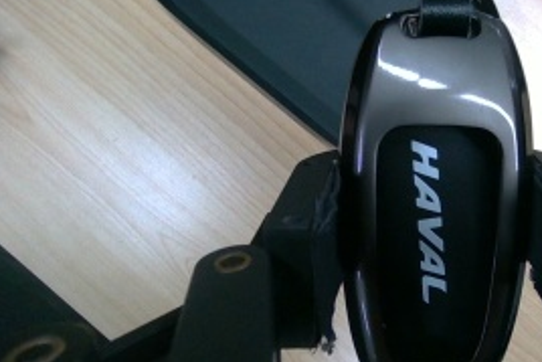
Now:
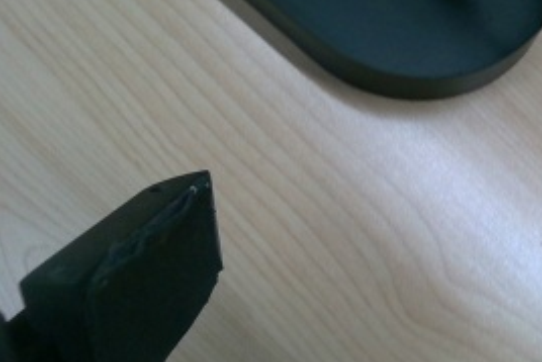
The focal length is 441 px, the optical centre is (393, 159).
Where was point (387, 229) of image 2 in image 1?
hidden
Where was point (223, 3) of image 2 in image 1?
[265, 96]
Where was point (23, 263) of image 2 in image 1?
[185, 267]
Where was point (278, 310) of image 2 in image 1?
hidden
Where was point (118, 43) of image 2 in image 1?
[204, 131]
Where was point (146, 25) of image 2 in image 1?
[219, 117]
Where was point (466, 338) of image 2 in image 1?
hidden
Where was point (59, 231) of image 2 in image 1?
[199, 249]
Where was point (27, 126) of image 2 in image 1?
[165, 189]
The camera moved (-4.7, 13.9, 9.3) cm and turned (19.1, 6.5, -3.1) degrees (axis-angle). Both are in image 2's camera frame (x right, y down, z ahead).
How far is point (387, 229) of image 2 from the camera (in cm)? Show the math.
Same point in image 1: hidden, so can't triangulate
Depth ≈ 20.8 cm
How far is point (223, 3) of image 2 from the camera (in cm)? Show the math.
Same point in image 1: (265, 96)
Lens distortion: small
Without the rotation = (265, 96) rotated by (-19.1, -6.5, 3.1) degrees = (207, 236)
Parallax in y = 236 - 3 = 233 px
Pixels from centre = 236 - 159 = 77 px
Depth = (focal length · move down - pixels from centre · move ahead) / parallax = (441 · 13.9 - 77 · 9.3) / 233 = (6129.9 - 716.1) / 233 = 5413.8 / 233 = 23.2 cm
